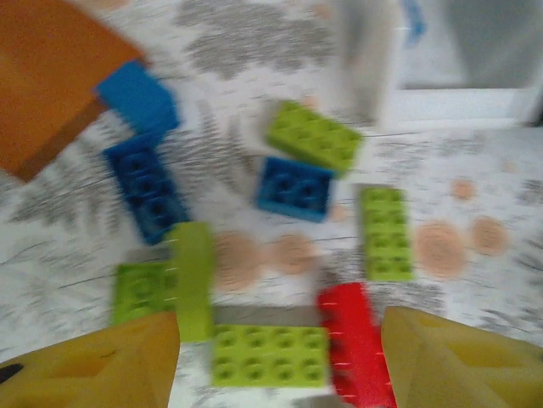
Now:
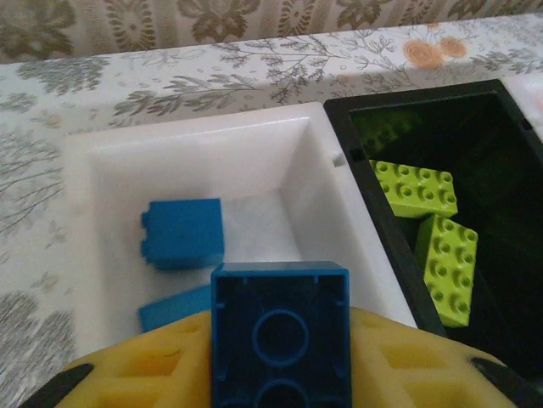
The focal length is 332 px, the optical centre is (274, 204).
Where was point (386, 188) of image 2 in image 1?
out of view
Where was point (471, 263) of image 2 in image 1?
out of view
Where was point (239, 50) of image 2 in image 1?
out of view
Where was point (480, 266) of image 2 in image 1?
out of view
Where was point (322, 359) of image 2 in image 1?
moved
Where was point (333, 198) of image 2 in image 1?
out of view
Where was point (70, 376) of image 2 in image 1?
on the gripper
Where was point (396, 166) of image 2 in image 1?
out of view
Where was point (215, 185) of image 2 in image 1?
out of view
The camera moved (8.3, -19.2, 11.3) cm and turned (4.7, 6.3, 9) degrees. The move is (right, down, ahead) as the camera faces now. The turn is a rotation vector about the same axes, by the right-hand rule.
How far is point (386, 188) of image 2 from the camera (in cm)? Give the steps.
Same point in image 1: out of view, so can't triangulate
Estimated depth ≈ 21.9 cm
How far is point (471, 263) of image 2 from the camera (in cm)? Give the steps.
Same point in image 1: out of view, so can't triangulate
Estimated depth ≈ 20.5 cm
